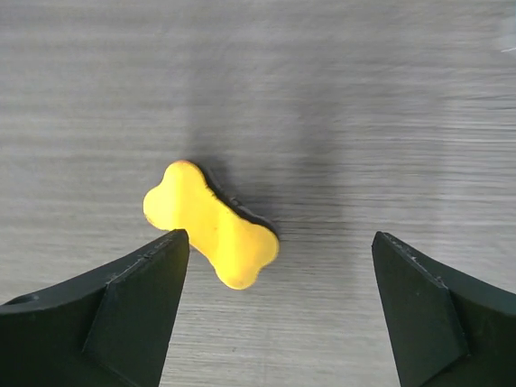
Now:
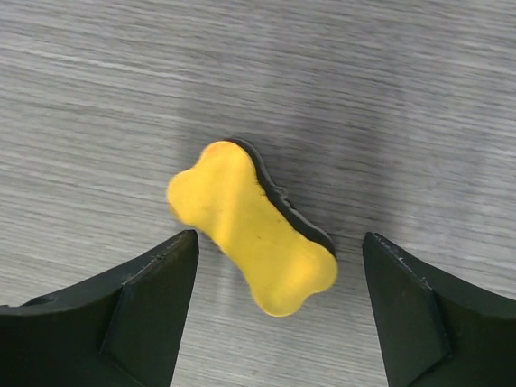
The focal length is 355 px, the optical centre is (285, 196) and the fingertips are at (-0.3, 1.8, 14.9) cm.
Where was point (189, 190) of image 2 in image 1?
[158, 201]
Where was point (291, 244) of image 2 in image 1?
[240, 229]
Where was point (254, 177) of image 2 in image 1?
[205, 183]
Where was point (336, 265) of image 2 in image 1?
[276, 240]
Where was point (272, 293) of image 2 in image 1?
[232, 270]
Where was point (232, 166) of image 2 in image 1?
[187, 178]
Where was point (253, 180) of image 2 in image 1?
[204, 186]
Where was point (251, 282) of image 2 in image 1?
[215, 265]
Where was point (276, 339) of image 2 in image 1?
[246, 316]
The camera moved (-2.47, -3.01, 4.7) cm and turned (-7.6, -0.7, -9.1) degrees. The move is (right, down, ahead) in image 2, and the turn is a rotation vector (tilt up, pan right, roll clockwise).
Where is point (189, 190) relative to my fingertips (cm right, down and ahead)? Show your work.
Match in image 1: (158, 201)
Lens distortion: small
Without the rotation = (158, 201) rotated by (7.6, 0.7, 9.1) degrees = (166, 134)
Disparity in y = 134 - 190 = -56 px
Pixels from centre = 134 - 196 = -62 px
Depth = (focal length · move down - pixels from centre · move ahead) / disparity = (355 · (-3.01) - (-62) · 4.7) / (-56) = (-1068.55 - (-291.4)) / (-56) = -777.15 / (-56) = 13.9 cm
Right of the camera = (x - centre x) · depth / focal length = (189 - 285) · 13.9 / 355 = -3.8 cm
Down from the camera = (y - centre y) · depth / focal length = (190 - 196) · 13.9 / 355 = -0.2 cm
From the fingertips = (right, down, depth) - fingertips = (-3.8, -0.2, 13.9) - (-0.3, 1.8, 14.9) = (-3.5, -2.0, -1.0) cm
Between the fingers? no
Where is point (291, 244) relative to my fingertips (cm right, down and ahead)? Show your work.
Match in image 1: (240, 229)
Lens distortion: small
Without the rotation = (240, 229) rotated by (7.6, 0.7, 9.1) degrees = (244, 175)
Disparity in y = 175 - 244 = -69 px
Pixels from centre = 175 - 196 = -21 px
Depth = (focal length · move down - pixels from centre · move ahead) / disparity = (355 · (-3.01) - (-21) · 4.7) / (-69) = (-1068.55 - (-98.7)) / (-69) = -969.85 / (-69) = 14.1 cm
Right of the camera = (x - centre x) · depth / focal length = (291 - 285) · 14.1 / 355 = 0.2 cm
Down from the camera = (y - centre y) · depth / focal length = (244 - 196) · 14.1 / 355 = 1.9 cm
From the fingertips = (right, down, depth) - fingertips = (0.2, 1.9, 14.1) - (-0.3, 1.8, 14.9) = (0.5, 0.1, -0.8) cm
Between the fingers? yes
